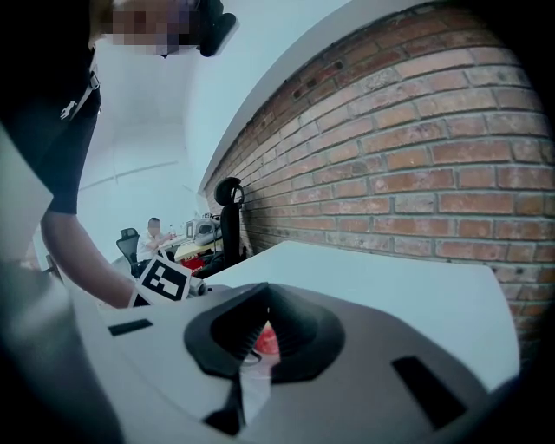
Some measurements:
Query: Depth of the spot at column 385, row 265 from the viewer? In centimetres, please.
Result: 29.4 centimetres.
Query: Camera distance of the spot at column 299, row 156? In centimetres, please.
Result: Maybe 48.2 centimetres.
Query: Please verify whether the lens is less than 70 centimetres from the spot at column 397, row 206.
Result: Yes.
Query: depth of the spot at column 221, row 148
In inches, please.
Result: Its depth is about 32.1 inches.
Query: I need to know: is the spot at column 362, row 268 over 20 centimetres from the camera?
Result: Yes.
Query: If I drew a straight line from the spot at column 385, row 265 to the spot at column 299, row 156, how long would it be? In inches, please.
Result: About 18.7 inches, straight-line.
